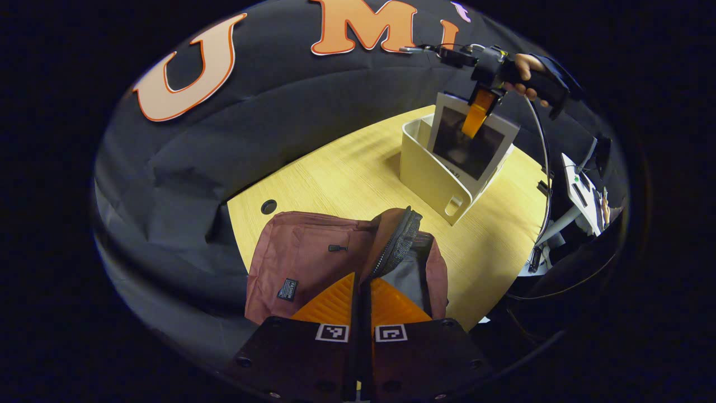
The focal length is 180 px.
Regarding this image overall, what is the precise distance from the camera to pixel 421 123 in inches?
16.61

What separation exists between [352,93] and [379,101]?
0.456ft

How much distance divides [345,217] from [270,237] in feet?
0.683

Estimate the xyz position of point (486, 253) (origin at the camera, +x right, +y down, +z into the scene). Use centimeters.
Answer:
(35.6, 14.7, 37.9)

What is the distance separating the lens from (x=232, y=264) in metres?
0.427

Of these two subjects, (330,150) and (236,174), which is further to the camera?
(330,150)

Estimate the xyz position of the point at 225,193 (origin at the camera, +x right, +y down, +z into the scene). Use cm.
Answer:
(-44.7, -4.6, 49.0)

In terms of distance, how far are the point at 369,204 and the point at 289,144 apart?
331 millimetres

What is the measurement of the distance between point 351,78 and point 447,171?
16.22 inches

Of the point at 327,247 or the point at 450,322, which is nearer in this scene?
the point at 450,322

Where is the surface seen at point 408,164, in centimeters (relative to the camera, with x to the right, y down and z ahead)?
(13.7, -12.4, 44.7)

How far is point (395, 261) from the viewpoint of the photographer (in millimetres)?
146

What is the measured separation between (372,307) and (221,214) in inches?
24.65

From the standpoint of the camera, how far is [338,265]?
0.324 m

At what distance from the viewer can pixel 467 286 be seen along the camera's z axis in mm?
337

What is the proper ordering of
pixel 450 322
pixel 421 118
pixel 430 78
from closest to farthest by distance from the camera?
pixel 450 322 → pixel 421 118 → pixel 430 78

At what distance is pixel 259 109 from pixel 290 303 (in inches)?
20.00

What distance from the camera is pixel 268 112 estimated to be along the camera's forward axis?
37.3 cm

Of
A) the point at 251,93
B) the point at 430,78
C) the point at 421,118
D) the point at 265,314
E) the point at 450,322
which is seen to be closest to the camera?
the point at 450,322

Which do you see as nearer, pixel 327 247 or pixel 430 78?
pixel 327 247

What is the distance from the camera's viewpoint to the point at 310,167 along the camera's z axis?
23.32 inches

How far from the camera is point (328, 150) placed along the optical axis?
0.636 meters

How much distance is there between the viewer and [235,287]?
398 millimetres
